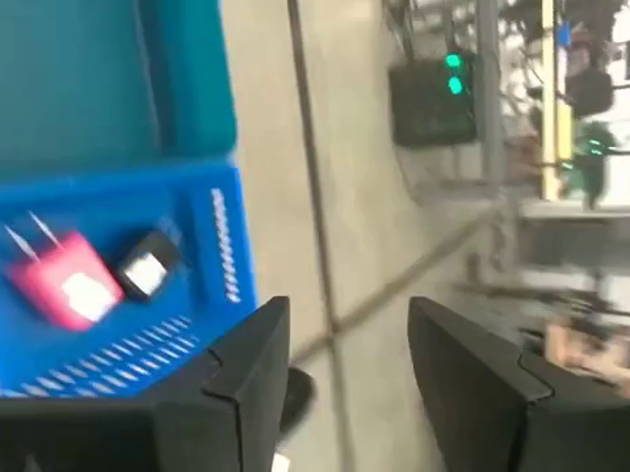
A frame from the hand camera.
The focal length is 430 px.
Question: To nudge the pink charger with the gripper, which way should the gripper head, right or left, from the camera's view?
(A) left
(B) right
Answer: A

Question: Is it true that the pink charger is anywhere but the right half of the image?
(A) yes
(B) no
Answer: A

